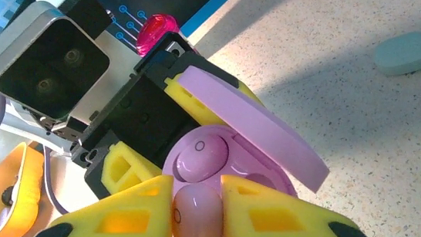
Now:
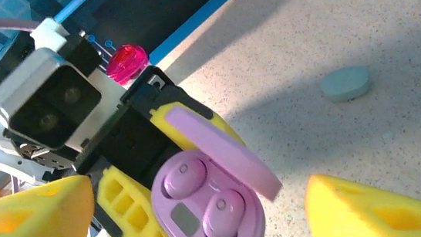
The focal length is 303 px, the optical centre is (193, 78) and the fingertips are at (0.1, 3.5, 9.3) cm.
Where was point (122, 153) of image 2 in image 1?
[133, 128]
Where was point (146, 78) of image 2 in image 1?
[163, 45]
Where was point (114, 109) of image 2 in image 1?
[127, 78]
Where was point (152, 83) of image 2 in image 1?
[170, 51]
